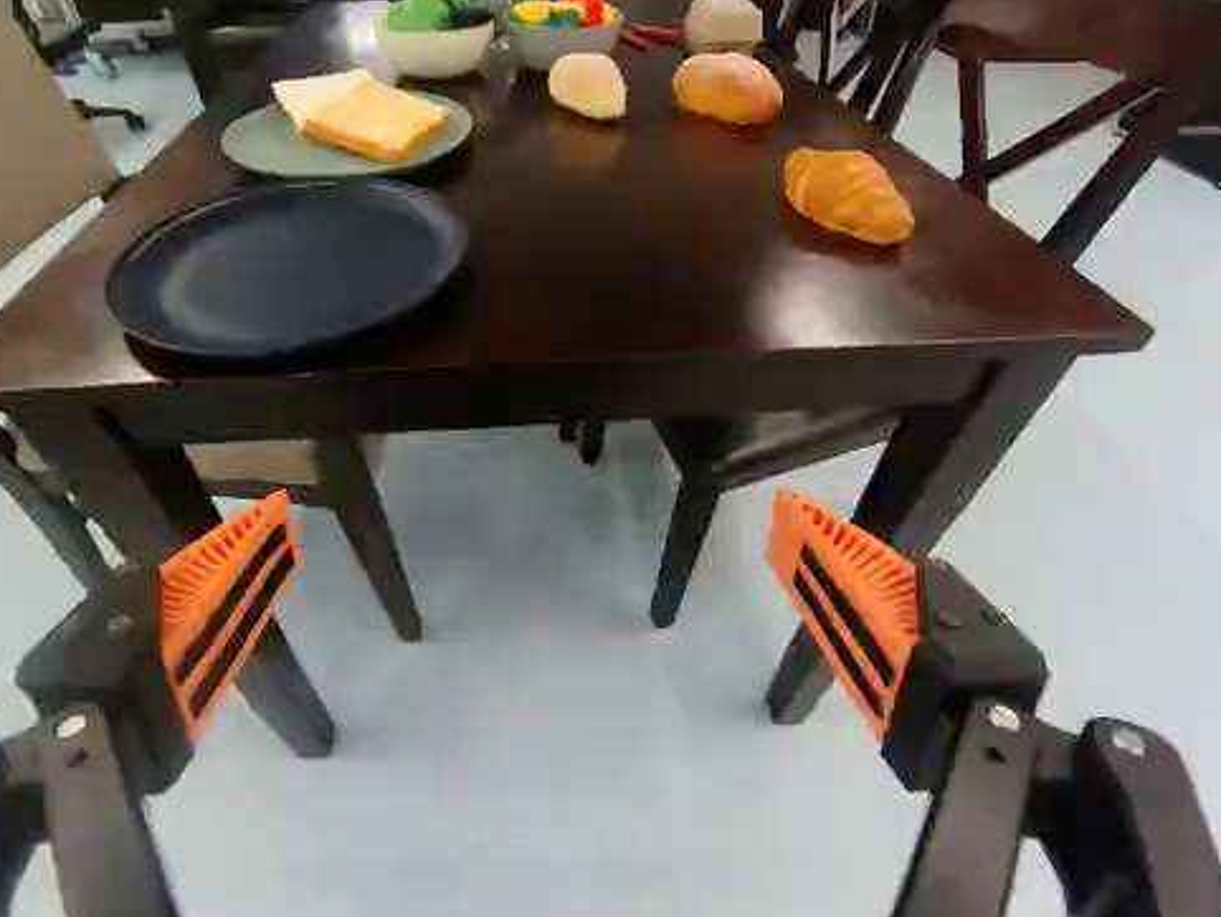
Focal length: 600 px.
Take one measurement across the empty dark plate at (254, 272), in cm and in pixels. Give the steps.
Real size ~ 23.5 cm
Edges: (108, 292), (467, 244)
Apparent size = sqrt((467 - 108)**2 + (292 - 244)**2) = 362 px
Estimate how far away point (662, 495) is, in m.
1.114
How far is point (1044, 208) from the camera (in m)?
2.005
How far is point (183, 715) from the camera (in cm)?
12.3
